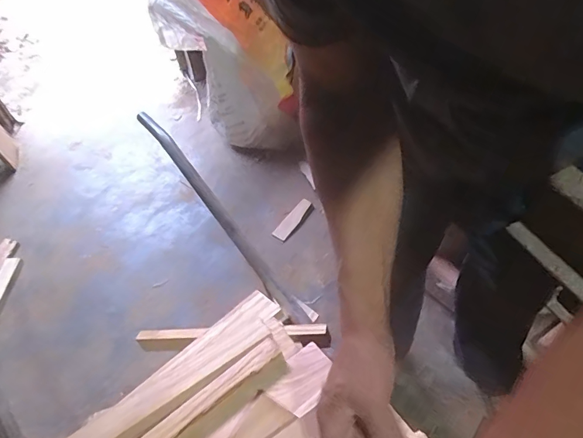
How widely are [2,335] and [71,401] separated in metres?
0.430

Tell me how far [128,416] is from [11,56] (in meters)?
2.246

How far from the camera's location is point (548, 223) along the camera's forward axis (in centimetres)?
58.3

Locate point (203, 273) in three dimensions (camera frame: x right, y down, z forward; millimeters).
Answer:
(-297, 184, 1419)

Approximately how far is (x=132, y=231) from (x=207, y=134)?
1.842ft

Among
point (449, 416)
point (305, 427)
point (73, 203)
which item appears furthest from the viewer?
point (73, 203)

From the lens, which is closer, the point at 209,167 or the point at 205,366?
the point at 205,366

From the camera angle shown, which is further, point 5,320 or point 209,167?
point 209,167

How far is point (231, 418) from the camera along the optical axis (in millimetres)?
599

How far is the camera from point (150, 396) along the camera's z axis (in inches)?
25.69

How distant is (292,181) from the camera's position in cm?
164.3

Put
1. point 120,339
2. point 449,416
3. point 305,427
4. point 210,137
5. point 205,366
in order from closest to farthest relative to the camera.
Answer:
point 305,427, point 205,366, point 449,416, point 120,339, point 210,137

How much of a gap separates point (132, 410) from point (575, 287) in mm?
644

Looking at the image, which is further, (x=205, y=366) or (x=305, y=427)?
(x=205, y=366)

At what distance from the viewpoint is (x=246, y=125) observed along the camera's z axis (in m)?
1.644

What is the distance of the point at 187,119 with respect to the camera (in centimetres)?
192.3

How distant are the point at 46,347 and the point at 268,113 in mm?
1113

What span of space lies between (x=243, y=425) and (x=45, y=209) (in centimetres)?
140.0

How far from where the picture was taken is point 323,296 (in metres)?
1.296

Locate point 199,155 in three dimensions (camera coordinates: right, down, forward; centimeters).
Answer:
(-39.0, -26.9, 176.9)

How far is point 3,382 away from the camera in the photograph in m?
1.070

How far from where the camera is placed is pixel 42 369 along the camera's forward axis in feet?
3.707

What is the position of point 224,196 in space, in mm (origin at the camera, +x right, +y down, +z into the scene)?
(-261, -88, 1624)
